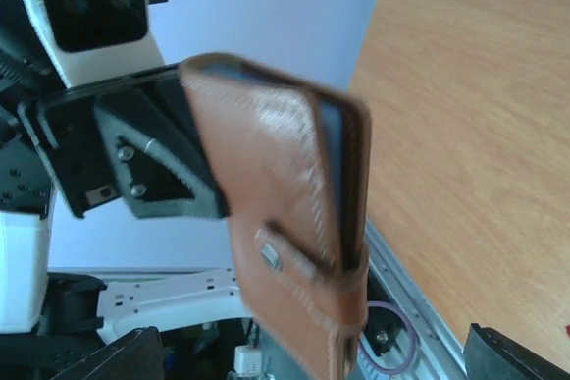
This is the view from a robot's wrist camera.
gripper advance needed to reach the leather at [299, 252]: 1.0 inches.
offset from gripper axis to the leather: 0.2 inches left; 0.5 inches up.
